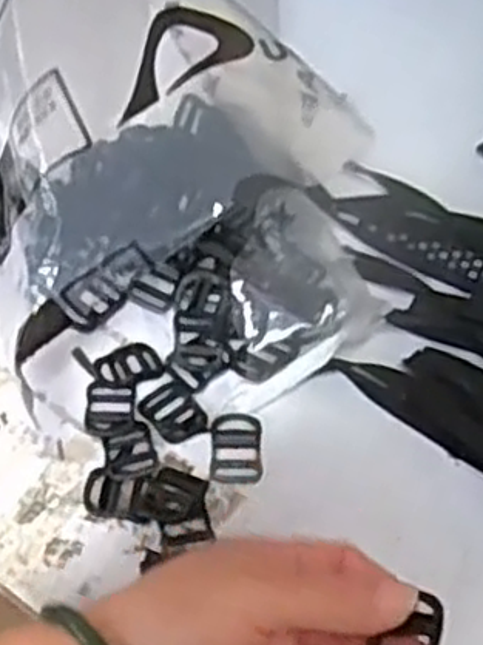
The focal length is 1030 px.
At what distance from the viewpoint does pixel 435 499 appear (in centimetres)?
52.5

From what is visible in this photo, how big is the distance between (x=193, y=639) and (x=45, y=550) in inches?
6.62

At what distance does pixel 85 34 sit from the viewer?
1.979 feet

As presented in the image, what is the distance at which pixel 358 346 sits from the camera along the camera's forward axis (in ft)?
1.851

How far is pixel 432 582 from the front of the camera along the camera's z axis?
506 millimetres

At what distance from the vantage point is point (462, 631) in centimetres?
49.4

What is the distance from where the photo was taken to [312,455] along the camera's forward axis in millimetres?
531

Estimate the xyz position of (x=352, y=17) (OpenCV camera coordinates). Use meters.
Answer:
(0.072, -0.198, 0.707)

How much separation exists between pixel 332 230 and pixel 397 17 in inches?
7.58

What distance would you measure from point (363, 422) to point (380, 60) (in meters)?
0.263

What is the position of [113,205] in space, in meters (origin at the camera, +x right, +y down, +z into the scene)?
(-0.074, -0.066, 0.595)

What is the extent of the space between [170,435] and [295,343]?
0.272ft

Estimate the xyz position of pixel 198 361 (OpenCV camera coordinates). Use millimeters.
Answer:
(-23, 22, 551)

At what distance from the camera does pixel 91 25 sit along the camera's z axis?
0.602m

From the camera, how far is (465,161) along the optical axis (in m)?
0.644

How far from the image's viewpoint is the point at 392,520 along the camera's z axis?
0.522m
